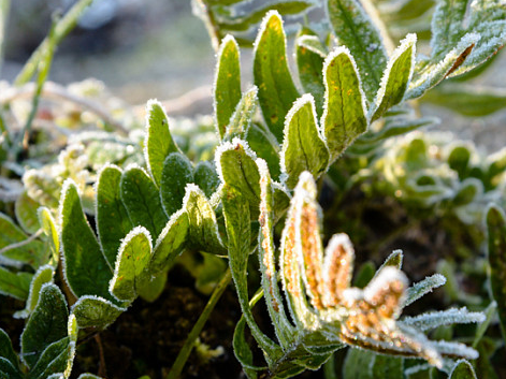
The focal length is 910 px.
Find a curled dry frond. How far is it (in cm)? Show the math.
Position in the image: (348, 303)
Opposite edges: (280, 235), (472, 359)
Size in pixels = √((472 - 280)² + (359 - 235)²) = 229 px
Real size ≈ 3.4 cm
Depth = focal length × real size / size in pixels = 910 × 3.4 / 229 = 13.5 cm
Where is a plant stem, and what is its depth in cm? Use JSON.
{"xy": [193, 336], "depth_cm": 17.7}
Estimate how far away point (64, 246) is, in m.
0.171
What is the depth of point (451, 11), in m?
0.183
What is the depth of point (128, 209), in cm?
17.5
